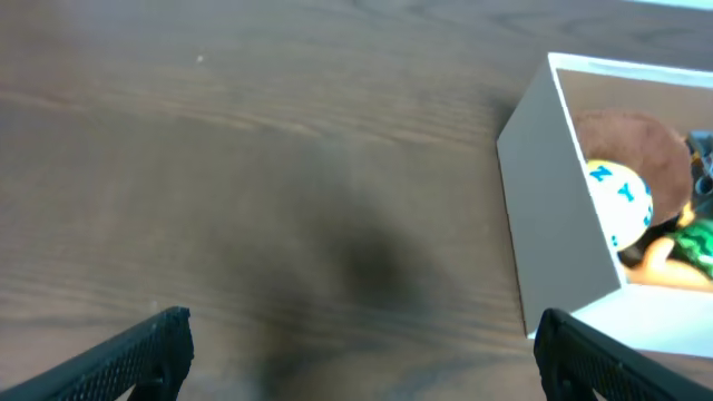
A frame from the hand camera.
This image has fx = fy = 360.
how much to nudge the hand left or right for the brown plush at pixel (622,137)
0.188 meters to the right
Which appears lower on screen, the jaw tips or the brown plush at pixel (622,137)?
the jaw tips
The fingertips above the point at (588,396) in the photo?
yes
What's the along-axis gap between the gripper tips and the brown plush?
0.179 meters
